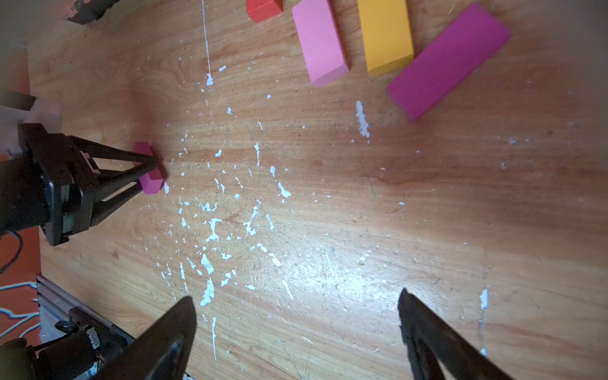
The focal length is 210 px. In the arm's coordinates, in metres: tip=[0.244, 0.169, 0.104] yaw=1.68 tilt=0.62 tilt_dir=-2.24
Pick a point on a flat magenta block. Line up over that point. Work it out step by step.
Flat magenta block: pixel (447, 63)
Where the gripper would land: (350, 247)
Error right in the image ≈ 0.063 m
Error up in the image ≈ 0.121 m
Image right, in the arm's axes = (cos(yaw), sin(yaw)) = (cos(1.68), sin(1.68)) = (-0.109, 0.994)
Image up, in the arm's axes = (-sin(yaw), cos(yaw)) = (-0.994, -0.109)
Move = error right × image right + error up × image up = 0.063 × (-0.109, 0.994) + 0.121 × (-0.994, -0.109) = (-0.127, 0.049) m
Goal = tip + move = (0.244, 0.169) + (-0.127, 0.049) = (0.117, 0.218) m
Length of the move = √((-0.127)² + 0.049²) = 0.136 m
Lined up before the move (within 0.02 m)? 0.136 ≥ 0.02, so no
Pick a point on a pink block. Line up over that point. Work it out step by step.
Pink block: pixel (320, 42)
Where the gripper would land: (350, 247)
Error right in the image ≈ -0.021 m
Error up in the image ≈ 0.152 m
Image right, in the arm's axes = (cos(yaw), sin(yaw)) = (cos(1.68), sin(1.68)) = (-0.109, 0.994)
Image up, in the arm's axes = (-sin(yaw), cos(yaw)) = (-0.994, -0.109)
Move = error right × image right + error up × image up = -0.021 × (-0.109, 0.994) + 0.152 × (-0.994, -0.109) = (-0.149, -0.037) m
Goal = tip + move = (0.244, 0.169) + (-0.149, -0.037) = (0.095, 0.132) m
Length of the move = √((-0.149)² + (-0.037)²) = 0.154 m
Lined up before the move (within 0.02 m)? 0.154 ≥ 0.02, so no
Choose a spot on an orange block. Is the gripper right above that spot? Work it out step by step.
Orange block: pixel (385, 35)
Where the gripper would land: (350, 247)
Error right in the image ≈ 0.026 m
Error up in the image ≈ 0.145 m
Image right, in the arm's axes = (cos(yaw), sin(yaw)) = (cos(1.68), sin(1.68)) = (-0.109, 0.994)
Image up, in the arm's axes = (-sin(yaw), cos(yaw)) = (-0.994, -0.109)
Move = error right × image right + error up × image up = 0.026 × (-0.109, 0.994) + 0.145 × (-0.994, -0.109) = (-0.147, 0.010) m
Goal = tip + move = (0.244, 0.169) + (-0.147, 0.010) = (0.097, 0.179) m
Length of the move = √((-0.147)² + 0.010²) = 0.147 m
Lined up (within 0.02 m)? 0.147 ≥ 0.02, so no
